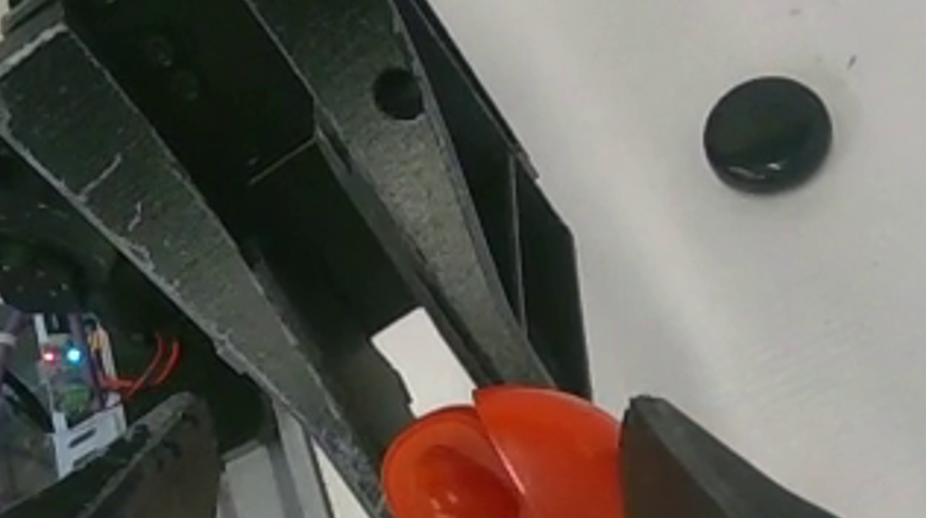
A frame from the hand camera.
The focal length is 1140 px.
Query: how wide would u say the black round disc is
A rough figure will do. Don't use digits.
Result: Forty-eight millimetres
